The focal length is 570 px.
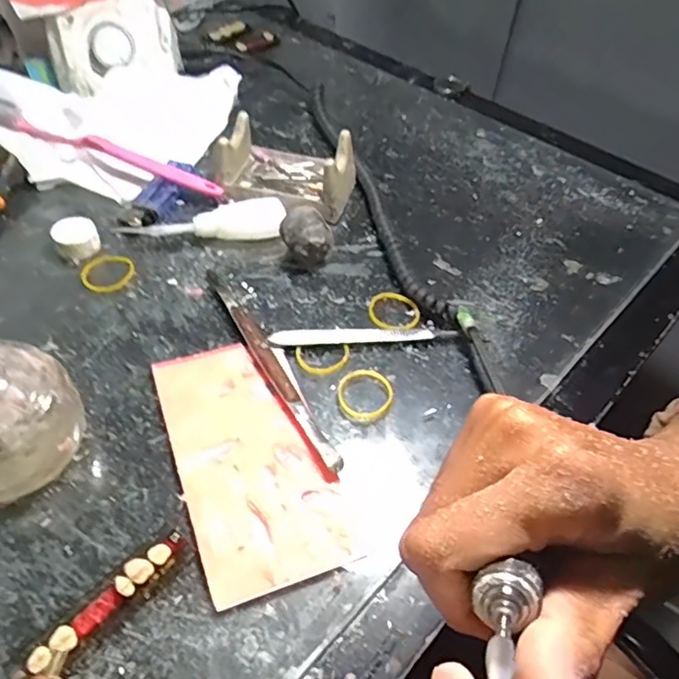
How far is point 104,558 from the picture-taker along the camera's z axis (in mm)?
260

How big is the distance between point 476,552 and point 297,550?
0.142 metres

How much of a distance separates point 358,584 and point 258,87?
0.480 metres

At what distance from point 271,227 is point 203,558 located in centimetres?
23.7

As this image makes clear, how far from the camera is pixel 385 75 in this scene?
612mm

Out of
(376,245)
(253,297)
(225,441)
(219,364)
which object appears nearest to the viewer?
(225,441)

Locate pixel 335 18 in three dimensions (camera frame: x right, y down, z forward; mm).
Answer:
(-6, -379, 709)

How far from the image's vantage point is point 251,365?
33.7 centimetres

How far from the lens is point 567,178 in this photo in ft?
1.624

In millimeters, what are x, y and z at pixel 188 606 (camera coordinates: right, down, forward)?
(-68, 120, 249)

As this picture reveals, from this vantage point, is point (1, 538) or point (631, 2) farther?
point (631, 2)

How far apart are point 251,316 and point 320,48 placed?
413 mm

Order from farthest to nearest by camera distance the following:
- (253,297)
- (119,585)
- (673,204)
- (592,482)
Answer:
(673,204), (253,297), (119,585), (592,482)

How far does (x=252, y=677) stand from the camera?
231 millimetres

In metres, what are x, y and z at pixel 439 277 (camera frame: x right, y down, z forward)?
(0.069, -0.043, 0.404)

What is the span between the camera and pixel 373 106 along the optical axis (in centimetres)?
56.6

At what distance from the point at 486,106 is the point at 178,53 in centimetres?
29.0

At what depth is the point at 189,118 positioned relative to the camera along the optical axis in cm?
49.8

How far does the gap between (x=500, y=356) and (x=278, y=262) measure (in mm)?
163

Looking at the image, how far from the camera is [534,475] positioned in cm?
14.6

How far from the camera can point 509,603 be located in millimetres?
133

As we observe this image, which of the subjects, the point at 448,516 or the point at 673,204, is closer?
the point at 448,516

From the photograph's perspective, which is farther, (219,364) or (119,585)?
(219,364)
